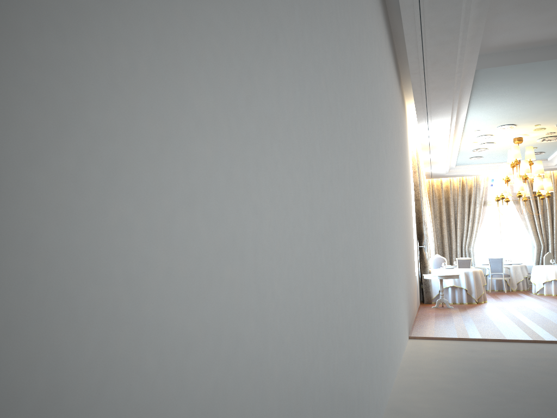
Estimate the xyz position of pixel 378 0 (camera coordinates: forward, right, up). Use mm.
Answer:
(5385, 1120, 2329)

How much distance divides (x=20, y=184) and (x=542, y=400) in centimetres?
474

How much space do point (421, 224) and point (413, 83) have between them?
5.16 meters

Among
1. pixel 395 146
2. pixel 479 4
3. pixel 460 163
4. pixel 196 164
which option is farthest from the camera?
pixel 460 163

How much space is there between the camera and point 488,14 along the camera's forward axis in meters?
6.77

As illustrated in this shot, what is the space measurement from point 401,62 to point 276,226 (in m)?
7.66

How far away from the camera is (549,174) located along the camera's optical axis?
1709 centimetres

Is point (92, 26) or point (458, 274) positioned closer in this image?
point (92, 26)

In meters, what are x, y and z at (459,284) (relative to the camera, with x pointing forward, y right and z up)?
(11.94, 4.48, -1.86)

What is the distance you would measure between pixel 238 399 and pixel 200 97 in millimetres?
718

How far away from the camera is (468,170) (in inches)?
673

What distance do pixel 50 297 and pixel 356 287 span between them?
7.99ft

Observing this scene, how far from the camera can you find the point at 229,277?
1.15 m

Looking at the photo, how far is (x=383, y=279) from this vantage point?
4398 millimetres

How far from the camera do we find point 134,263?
795 mm

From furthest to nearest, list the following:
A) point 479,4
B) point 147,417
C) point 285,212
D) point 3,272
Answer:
point 479,4 → point 285,212 → point 147,417 → point 3,272

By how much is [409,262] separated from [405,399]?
4.47 metres

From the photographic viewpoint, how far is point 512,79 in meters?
8.62

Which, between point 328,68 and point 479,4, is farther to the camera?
point 479,4

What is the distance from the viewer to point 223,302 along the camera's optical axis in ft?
3.65

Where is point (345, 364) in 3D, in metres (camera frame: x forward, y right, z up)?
(2.46, 0.34, -0.79)

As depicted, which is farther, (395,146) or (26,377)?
(395,146)

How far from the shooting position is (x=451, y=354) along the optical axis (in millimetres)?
6145
